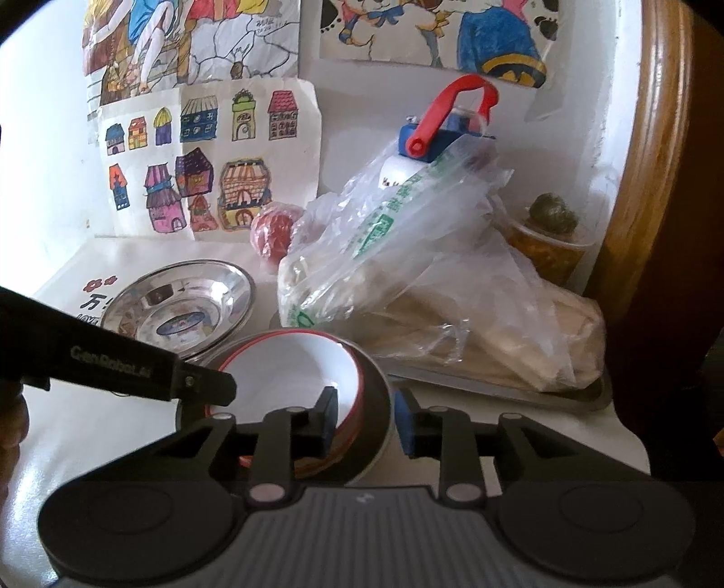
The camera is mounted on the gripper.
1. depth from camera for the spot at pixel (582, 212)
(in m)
Roughly 0.361 m.
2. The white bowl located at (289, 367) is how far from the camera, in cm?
Close to 18.7 cm.
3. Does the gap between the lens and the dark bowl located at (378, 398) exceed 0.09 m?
Yes.
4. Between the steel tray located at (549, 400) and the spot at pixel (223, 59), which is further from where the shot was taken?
the spot at pixel (223, 59)
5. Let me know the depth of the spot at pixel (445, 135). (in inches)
The depth is 10.2 in.
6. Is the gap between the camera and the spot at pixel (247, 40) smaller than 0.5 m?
Yes.
